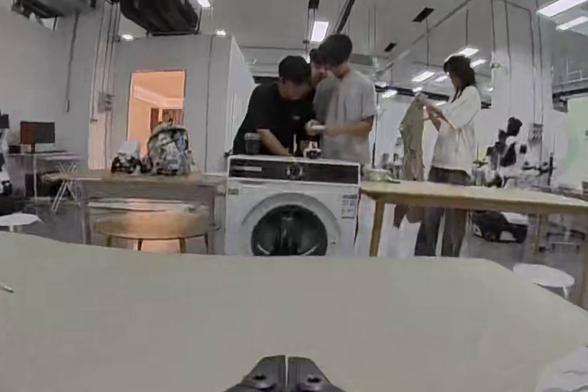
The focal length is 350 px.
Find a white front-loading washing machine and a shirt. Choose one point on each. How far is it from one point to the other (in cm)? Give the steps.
White front-loading washing machine: pixel (283, 205), depth: about 151.3 cm
Shirt: pixel (352, 101), depth: about 204.5 cm
Gap across the image: about 77.2 cm
Depth gap = 204.5 - 151.3 = 53.2 cm
Total distance = sqrt(gap across the image^2 + depth gap^2) = sqrt(77.2^2 + 53.2^2) = 93.8 cm
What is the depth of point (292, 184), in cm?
148.9
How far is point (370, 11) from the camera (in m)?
8.251
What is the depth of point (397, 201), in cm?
151.6
